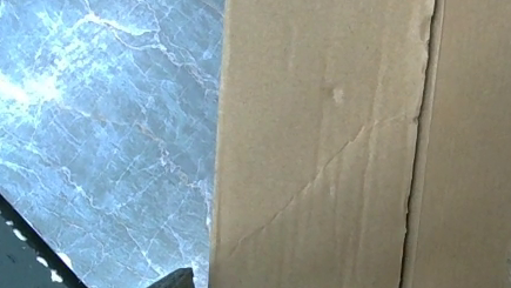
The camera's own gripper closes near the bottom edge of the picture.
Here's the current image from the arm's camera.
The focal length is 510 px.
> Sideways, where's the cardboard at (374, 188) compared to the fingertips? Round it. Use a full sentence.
The horizontal offset in the image from the tool tip to the cardboard at (374, 188) is 1 centimetre to the right.
